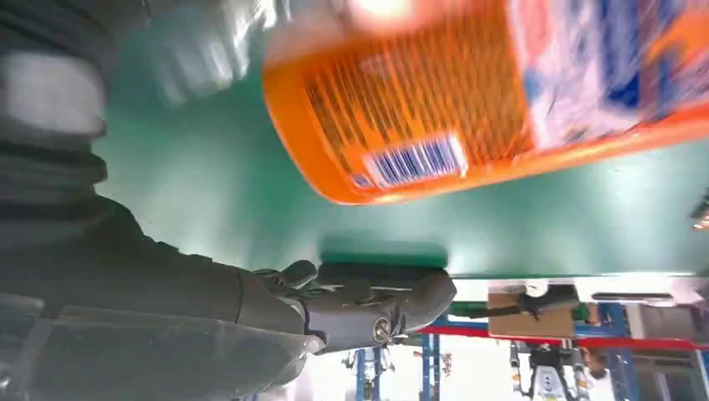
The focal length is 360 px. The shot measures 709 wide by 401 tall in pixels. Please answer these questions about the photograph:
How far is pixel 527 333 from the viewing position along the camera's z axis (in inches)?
41.22

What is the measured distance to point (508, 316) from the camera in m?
1.07

